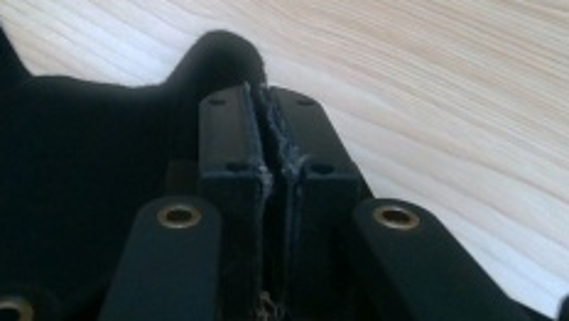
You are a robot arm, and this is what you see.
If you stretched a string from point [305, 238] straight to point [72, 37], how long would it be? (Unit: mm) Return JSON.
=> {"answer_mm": 163}
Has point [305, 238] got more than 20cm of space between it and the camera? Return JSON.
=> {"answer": false}
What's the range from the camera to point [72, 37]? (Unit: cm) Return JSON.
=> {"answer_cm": 20.4}
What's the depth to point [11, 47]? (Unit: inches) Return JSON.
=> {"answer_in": 7.7}
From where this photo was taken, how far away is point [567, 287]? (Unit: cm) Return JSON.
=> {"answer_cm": 18.7}
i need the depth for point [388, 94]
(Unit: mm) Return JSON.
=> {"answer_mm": 208}
